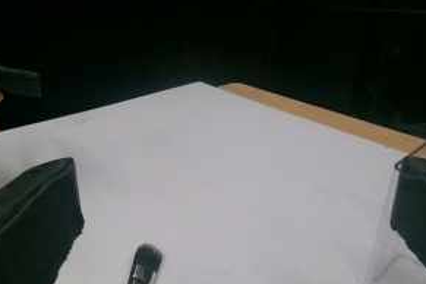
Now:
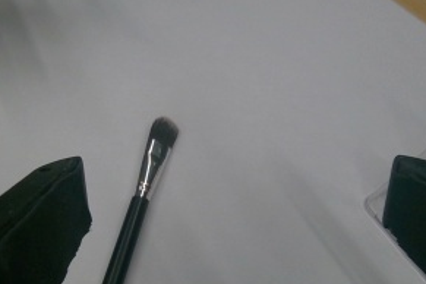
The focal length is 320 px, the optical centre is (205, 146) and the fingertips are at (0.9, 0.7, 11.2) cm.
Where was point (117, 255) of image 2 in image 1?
out of view
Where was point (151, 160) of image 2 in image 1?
out of view
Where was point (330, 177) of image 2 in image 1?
[318, 273]
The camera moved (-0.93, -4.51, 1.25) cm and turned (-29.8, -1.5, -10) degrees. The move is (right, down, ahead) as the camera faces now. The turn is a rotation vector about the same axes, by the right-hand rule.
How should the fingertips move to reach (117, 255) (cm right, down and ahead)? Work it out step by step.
In image 1: out of view, so can't triangulate
Estimated depth: about 18.9 cm
Right of the camera = (x - centre x) * depth / focal length = (117 - 205) * 18.9 / 320 = -5.2 cm
Down from the camera = (y - centre y) * depth / focal length = (255 - 146) * 18.9 / 320 = 6.4 cm
From the fingertips = (right, down, depth) - fingertips = (-5.2, 6.4, 18.9) - (0.9, 0.7, 11.2) = (-6.1, 5.7, 7.7) cm
Between the fingers? no
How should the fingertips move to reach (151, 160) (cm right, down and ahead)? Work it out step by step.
In image 1: out of view, so can't triangulate
Estimated depth: about 22.6 cm
Right of the camera = (x - centre x) * depth / focal length = (151 - 205) * 22.6 / 320 = -3.8 cm
Down from the camera = (y - centre y) * depth / focal length = (160 - 146) * 22.6 / 320 = 1.0 cm
From the fingertips = (right, down, depth) - fingertips = (-3.8, 1.0, 22.6) - (0.9, 0.7, 11.2) = (-4.7, 0.3, 11.4) cm
Between the fingers? no
